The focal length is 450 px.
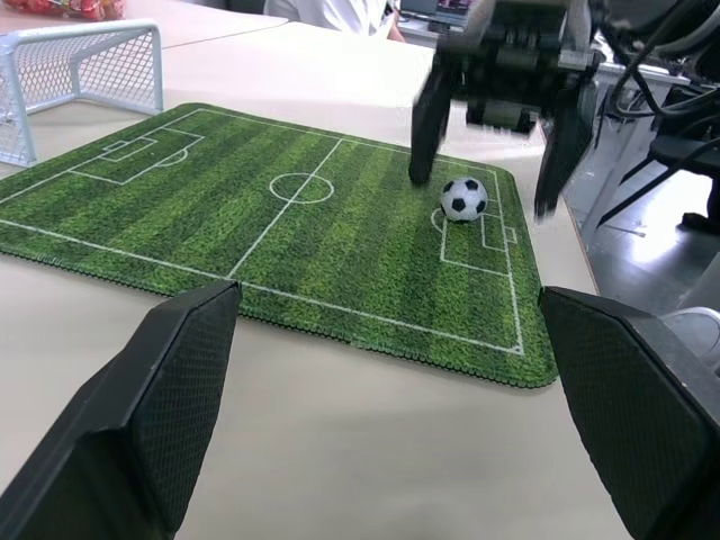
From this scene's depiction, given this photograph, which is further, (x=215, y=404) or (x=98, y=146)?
(x=98, y=146)

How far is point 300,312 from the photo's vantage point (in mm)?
154

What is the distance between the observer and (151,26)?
264mm

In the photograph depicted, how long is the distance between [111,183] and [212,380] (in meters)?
0.166

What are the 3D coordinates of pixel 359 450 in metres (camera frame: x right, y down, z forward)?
(0.000, 0.047, 0.116)

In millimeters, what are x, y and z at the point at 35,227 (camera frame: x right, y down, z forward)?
(-126, -17, 170)

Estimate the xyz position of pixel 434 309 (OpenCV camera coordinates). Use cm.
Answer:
(2.8, 1.4, 16.6)

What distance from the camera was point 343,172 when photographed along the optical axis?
0.847ft

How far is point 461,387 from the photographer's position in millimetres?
139

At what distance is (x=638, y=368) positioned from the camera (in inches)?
2.68

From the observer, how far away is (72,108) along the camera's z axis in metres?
0.283

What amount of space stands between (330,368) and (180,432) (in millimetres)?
73

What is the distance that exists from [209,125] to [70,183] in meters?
0.110

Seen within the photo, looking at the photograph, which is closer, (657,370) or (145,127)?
(657,370)

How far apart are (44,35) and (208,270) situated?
0.137 m

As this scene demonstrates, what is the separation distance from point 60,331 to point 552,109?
0.733 ft

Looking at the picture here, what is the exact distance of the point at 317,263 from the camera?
180 mm

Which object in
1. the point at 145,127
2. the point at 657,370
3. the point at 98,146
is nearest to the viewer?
the point at 657,370

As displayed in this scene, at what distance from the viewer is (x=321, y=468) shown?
0.361 feet

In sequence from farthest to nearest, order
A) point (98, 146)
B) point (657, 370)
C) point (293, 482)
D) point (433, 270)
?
point (98, 146), point (433, 270), point (293, 482), point (657, 370)

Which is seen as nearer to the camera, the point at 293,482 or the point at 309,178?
the point at 293,482

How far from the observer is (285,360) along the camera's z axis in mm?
137

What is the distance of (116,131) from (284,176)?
11.1 cm
